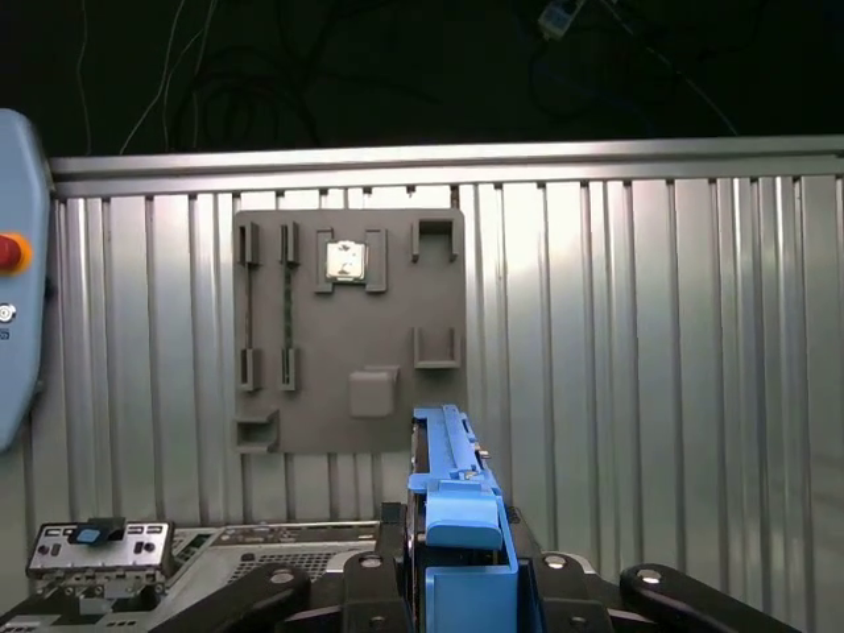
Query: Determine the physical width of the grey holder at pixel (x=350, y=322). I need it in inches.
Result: Maybe 7.9 in.
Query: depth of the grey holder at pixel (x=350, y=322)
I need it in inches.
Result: Maybe 18.3 in.
